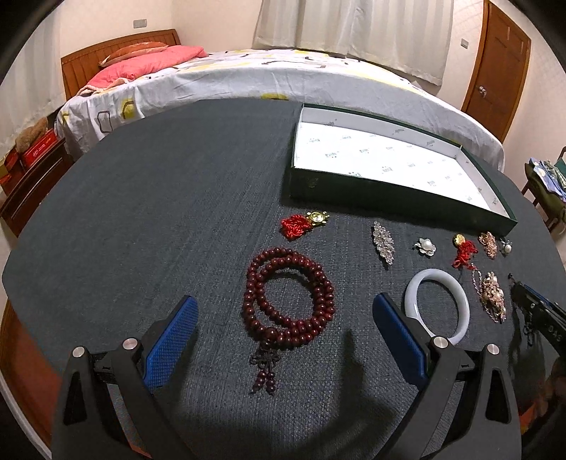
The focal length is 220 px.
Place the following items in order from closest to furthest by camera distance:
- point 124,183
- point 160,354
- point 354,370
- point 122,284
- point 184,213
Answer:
1. point 160,354
2. point 354,370
3. point 122,284
4. point 184,213
5. point 124,183

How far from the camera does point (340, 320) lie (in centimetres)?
13.5

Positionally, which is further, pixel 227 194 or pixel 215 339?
pixel 227 194

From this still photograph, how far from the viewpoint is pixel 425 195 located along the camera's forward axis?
17.5cm

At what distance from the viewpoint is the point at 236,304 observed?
13.8 cm

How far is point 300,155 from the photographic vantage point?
0.256 m

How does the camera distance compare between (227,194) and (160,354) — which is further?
(227,194)

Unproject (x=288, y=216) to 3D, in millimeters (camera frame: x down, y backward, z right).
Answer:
(-18, -192, 2)

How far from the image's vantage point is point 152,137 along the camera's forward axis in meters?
0.310

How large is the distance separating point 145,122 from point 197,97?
0.223 meters

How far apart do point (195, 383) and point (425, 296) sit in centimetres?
17.9

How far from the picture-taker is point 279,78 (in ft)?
1.579

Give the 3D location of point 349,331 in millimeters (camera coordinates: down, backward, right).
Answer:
(63, -129, 42)

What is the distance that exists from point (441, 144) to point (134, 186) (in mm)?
510

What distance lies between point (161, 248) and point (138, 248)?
25mm

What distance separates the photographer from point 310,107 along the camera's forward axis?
1.021ft

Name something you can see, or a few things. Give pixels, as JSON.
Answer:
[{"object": "coiled dark red bead strand", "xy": [288, 301]}]

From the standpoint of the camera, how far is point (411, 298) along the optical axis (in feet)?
0.444
